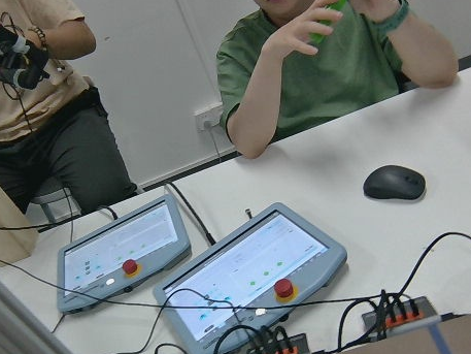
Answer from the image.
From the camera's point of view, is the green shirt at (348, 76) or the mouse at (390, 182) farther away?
The green shirt
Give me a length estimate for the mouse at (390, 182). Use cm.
10.0 centimeters
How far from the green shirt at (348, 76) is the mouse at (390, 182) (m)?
0.395 meters
